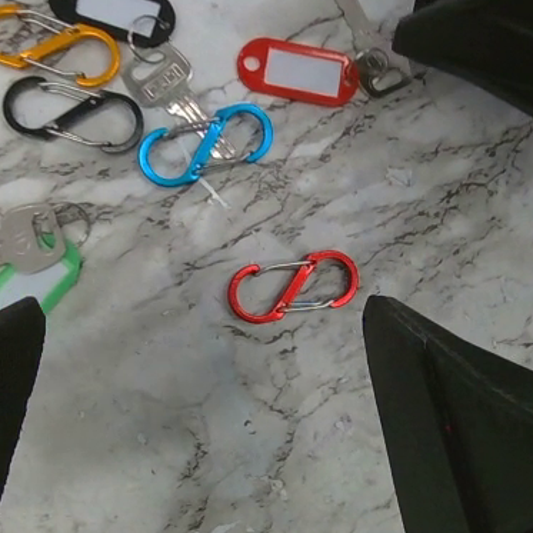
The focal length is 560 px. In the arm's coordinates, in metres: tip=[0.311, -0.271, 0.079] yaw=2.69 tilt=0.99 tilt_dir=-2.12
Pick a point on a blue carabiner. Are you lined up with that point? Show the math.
Blue carabiner: at (202, 157)
Spot straight below the gripper: (186, 307)
Error right in the picture ~ 0.006 m
Error up in the picture ~ 0.055 m
Picture right, in the arm's axes = (cos(yaw), sin(yaw)) = (cos(2.69), sin(2.69)) = (-0.900, 0.436)
Picture up, in the arm's axes = (-sin(yaw), cos(yaw)) = (-0.436, -0.900)
Move = error right * picture right + error up * picture up = 0.006 * (-0.900, 0.436) + 0.055 * (-0.436, -0.900) = (-0.029, -0.047) m
New position = tip + move = (0.311, -0.271) + (-0.029, -0.047) = (0.282, -0.318) m
Length of the move = sqrt((-0.029)**2 + (-0.047)**2) = 0.055 m
Lined up (within 0.02 m)? 0.055 >= 0.02, so no
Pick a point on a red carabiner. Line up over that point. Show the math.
Red carabiner: at (287, 303)
Spot straight below the gripper: (186, 307)
Error right in the picture ~ 0.038 m
Error up in the picture ~ 0.000 m
Picture right, in the arm's axes = (cos(yaw), sin(yaw)) = (cos(2.69), sin(2.69)) = (-0.900, 0.436)
Picture up, in the arm's axes = (-sin(yaw), cos(yaw)) = (-0.436, -0.900)
Move = error right * picture right + error up * picture up = 0.038 * (-0.900, 0.436) + 0.000 * (-0.436, -0.900) = (-0.034, 0.017) m
New position = tip + move = (0.311, -0.271) + (-0.034, 0.017) = (0.277, -0.254) m
Length of the move = sqrt((-0.034)**2 + 0.017**2) = 0.038 m
Lined up already (within 0.02 m)? 0.038 >= 0.02, so no
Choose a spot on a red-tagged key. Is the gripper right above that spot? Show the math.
Red-tagged key: at (275, 67)
Spot straight below the gripper: (186, 307)
Error right in the picture ~ 0.034 m
Error up in the picture ~ 0.092 m
Picture right, in the arm's axes = (cos(yaw), sin(yaw)) = (cos(2.69), sin(2.69)) = (-0.900, 0.436)
Picture up, in the arm's axes = (-sin(yaw), cos(yaw)) = (-0.436, -0.900)
Move = error right * picture right + error up * picture up = 0.034 * (-0.900, 0.436) + 0.092 * (-0.436, -0.900) = (-0.071, -0.068) m
New position = tip + move = (0.311, -0.271) + (-0.071, -0.068) = (0.240, -0.339) m
Length of the move = sqrt((-0.071)**2 + (-0.068)**2) = 0.098 m
Lined up (within 0.02 m)? 0.098 >= 0.02, so no
